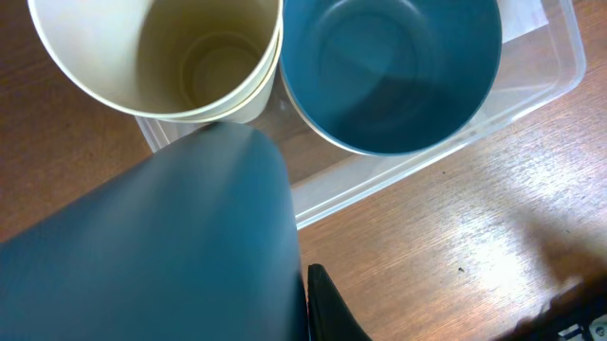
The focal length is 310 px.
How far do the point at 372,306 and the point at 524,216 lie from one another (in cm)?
20.3

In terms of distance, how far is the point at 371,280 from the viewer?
1.138 ft

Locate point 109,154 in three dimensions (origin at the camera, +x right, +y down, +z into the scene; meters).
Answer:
(-0.200, -0.017, 0.314)

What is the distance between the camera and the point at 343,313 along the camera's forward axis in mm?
64

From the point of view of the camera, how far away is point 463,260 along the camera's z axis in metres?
0.352

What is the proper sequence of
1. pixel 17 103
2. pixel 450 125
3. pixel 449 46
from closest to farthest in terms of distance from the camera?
pixel 450 125
pixel 449 46
pixel 17 103

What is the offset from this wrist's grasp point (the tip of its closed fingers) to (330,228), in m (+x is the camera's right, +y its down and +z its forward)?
(0.029, 0.029, 0.242)

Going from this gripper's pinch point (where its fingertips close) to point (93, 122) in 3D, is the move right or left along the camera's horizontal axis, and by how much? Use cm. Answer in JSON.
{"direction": "left", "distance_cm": 21.3}

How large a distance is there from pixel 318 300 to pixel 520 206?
37.2cm

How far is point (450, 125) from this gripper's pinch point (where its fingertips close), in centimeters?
19.9

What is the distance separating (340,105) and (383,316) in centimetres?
24.4

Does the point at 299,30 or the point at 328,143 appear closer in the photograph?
the point at 299,30

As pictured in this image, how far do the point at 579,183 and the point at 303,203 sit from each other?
1.048 ft

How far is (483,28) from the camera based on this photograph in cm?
23.9

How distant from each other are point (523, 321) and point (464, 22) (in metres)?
0.349

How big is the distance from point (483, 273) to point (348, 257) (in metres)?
0.161

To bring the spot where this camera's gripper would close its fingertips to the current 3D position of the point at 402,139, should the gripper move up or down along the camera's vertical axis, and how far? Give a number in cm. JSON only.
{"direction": "up", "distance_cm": 6.0}

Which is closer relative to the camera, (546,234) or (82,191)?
(82,191)

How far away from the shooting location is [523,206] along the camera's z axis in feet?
1.147

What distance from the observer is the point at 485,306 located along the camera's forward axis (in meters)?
0.359

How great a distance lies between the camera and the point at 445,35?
0.270 meters

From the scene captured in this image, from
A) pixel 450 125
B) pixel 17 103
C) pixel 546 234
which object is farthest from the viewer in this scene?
pixel 546 234

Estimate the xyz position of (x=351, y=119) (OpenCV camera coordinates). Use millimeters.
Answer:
(44, -49, 293)

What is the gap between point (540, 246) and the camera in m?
0.356

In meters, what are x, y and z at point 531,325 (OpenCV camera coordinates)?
(0.272, 0.186, 0.366)

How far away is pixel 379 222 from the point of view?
1.117 ft

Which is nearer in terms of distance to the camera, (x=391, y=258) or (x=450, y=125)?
(x=450, y=125)
